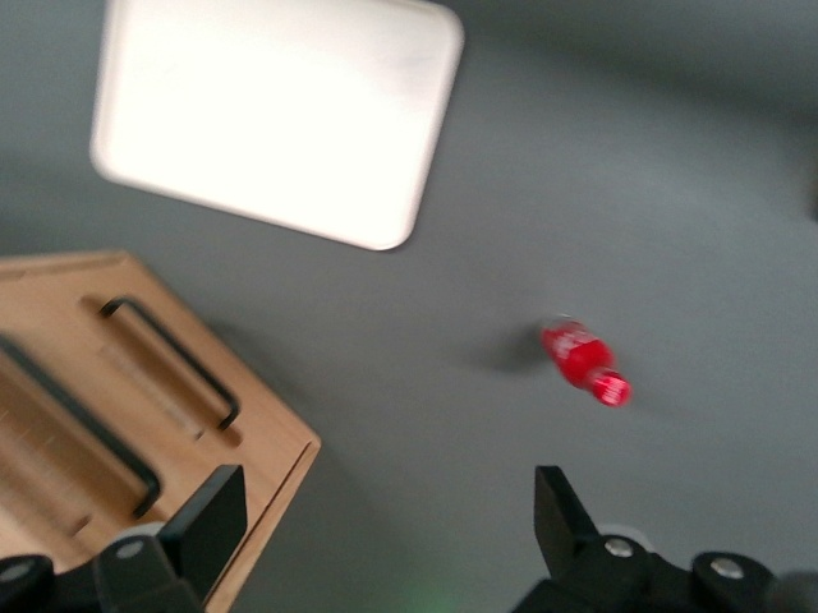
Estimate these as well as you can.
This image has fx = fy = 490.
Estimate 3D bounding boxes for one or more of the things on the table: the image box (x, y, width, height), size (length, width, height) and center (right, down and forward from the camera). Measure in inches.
1. red plastic bottle: [539, 317, 92, 90], [1.8, 1.7, 7.2], [6.8, 1.8, 19.8] in

